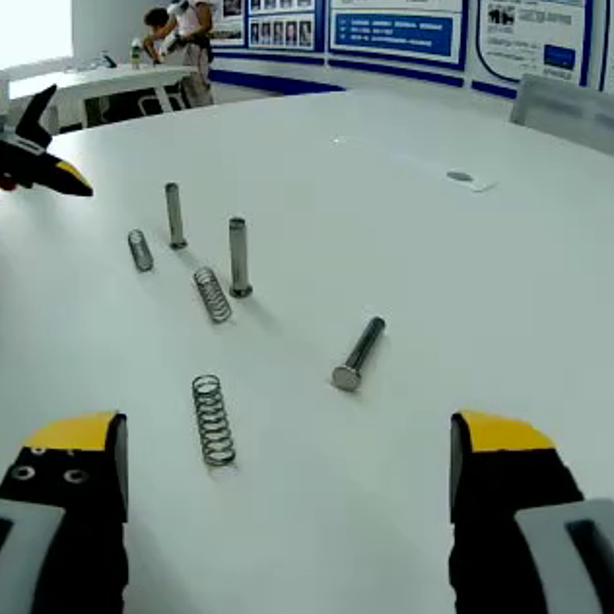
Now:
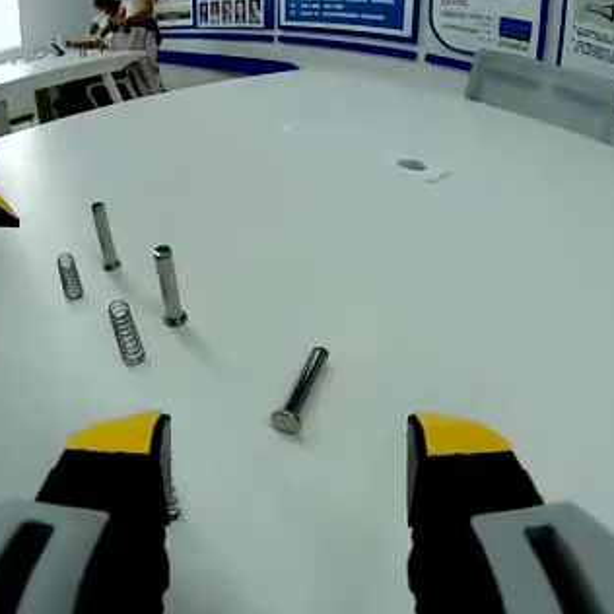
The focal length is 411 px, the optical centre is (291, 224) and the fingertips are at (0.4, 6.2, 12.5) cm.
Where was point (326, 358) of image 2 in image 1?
[383, 327]
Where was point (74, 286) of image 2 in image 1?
[145, 259]
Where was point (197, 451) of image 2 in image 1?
[258, 403]
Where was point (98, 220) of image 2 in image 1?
[170, 200]
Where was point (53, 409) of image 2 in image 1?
[118, 366]
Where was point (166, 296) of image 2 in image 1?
[234, 269]
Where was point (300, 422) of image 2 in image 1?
[360, 379]
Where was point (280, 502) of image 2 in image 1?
[337, 451]
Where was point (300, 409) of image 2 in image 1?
[360, 367]
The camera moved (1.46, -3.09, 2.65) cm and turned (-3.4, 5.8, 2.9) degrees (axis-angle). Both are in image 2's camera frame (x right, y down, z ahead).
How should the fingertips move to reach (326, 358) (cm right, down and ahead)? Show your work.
Same point in image 1: (383, 327)
Lens distortion: small
With the camera's turn undone = (383, 327) rotated by (3.4, -5.8, -2.9) degrees = (344, 296)
Parallax in y = 296 - 358 = -62 px
Pixels from centre = 296 - 224 = 72 px
Depth = (focal length × move down - pixels from centre × move ahead) / parallax = (411 × (-3.09) - 72 × 2.65) / (-62) = (-1269.99 - 190.8) / (-62) = -1460.79 / (-62) = 23.6 cm
Right of the camera ≈ 2.1 cm
Down from the camera ≈ 8.0 cm
Offset = (right, down, depth) - fingertips = (2.1, 8.0, 23.6) - (0.4, 6.2, 12.5) = (1.7, 1.8, 11.1) cm
Between the fingers? no
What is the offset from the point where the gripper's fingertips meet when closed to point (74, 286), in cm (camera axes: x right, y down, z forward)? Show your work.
Same point in image 1: (145, 259)
Lens distortion: too large to triangulate
Depth ≈ 28.6 cm
Right of the camera ≈ -16.9 cm
Down from the camera ≈ 4.8 cm
Offset = (right, down, depth) - fingertips = (-16.9, 4.8, 28.6) - (0.4, 6.2, 12.5) = (-17.3, -1.4, 16.1) cm
Between the fingers? no
